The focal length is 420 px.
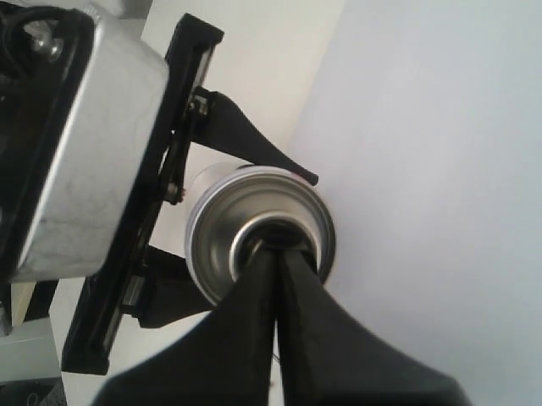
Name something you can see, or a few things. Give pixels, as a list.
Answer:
- black nozzle (281, 317)

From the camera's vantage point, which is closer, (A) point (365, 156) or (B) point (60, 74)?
(B) point (60, 74)

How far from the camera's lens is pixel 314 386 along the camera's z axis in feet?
0.174

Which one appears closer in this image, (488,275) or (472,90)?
(488,275)

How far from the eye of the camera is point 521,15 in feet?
0.686

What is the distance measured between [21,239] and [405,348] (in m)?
0.180

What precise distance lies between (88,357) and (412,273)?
18.9 centimetres

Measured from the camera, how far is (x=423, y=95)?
245mm

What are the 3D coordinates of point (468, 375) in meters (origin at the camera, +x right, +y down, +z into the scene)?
(0.088, 0.084, 0.187)

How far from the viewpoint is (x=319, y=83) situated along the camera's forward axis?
328 millimetres

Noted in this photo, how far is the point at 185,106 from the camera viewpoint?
9.20 inches

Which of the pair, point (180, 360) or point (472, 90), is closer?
point (180, 360)

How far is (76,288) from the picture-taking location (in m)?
0.727

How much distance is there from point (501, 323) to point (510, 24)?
14.6 centimetres

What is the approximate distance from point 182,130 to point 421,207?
0.452 feet

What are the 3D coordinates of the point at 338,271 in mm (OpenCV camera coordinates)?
(43, 54, 262)

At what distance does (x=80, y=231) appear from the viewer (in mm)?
150

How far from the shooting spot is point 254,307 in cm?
8.3
